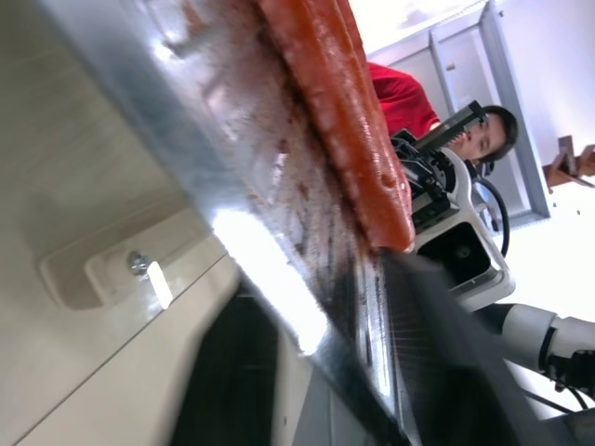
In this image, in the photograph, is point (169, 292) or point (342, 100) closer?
point (342, 100)

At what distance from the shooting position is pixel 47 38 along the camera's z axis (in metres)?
0.167

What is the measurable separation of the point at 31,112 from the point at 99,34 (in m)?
0.129

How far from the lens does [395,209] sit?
0.107m

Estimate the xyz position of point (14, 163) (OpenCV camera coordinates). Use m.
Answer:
(-0.108, -0.023, 0.138)

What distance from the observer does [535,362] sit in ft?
1.173

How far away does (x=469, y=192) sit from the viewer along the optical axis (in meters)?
0.224

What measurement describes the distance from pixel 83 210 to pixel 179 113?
0.421 ft

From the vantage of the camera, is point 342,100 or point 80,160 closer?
point 342,100

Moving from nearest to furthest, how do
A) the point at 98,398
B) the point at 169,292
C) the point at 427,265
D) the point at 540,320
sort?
the point at 427,265 < the point at 98,398 < the point at 169,292 < the point at 540,320

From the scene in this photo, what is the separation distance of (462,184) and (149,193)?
186mm

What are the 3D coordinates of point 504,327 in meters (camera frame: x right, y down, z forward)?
(0.221, 0.111, 0.389)

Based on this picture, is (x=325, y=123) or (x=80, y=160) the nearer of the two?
(x=325, y=123)

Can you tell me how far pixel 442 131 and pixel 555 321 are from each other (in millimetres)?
267

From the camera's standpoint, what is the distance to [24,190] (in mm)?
139

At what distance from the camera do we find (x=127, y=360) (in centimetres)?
16.3

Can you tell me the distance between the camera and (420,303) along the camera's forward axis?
0.071 metres

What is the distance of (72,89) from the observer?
0.567 feet

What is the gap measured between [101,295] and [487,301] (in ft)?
0.654

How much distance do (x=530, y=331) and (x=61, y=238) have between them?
0.414 m

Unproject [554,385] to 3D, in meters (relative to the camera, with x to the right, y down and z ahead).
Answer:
(0.244, 0.153, 0.344)

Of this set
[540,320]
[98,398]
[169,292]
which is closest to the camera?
[98,398]

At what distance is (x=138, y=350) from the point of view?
0.555ft
